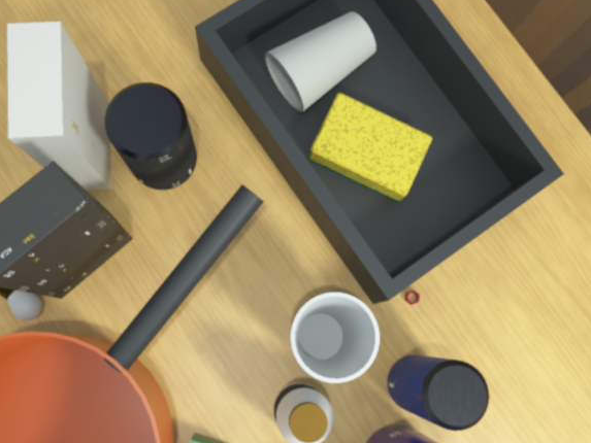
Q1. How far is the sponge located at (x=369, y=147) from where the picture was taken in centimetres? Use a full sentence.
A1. The distance between the camera and the sponge located at (x=369, y=147) comes out to 63.8 centimeters.

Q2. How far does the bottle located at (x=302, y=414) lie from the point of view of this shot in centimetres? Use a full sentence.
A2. In this image, the depth of the bottle located at (x=302, y=414) is roughly 52.4 centimeters.

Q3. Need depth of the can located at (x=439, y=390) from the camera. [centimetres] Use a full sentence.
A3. The distance between the camera and the can located at (x=439, y=390) comes out to 50.9 centimeters.

